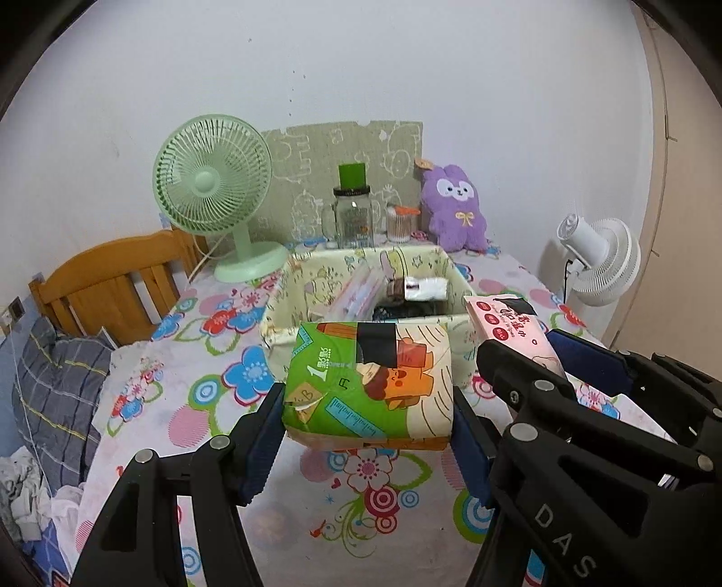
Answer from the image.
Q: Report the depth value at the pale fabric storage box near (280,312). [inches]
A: 10.1 inches
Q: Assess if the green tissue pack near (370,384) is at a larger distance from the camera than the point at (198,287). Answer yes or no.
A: No
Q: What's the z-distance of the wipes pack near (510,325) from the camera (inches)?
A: 5.0 inches
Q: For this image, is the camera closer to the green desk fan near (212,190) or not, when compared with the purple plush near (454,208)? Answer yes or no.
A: Yes
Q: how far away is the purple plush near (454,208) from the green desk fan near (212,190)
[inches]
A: 18.3 inches
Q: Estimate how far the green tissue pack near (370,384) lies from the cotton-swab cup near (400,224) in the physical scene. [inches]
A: 21.0 inches
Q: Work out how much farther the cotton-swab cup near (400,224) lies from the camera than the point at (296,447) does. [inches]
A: 14.0 inches
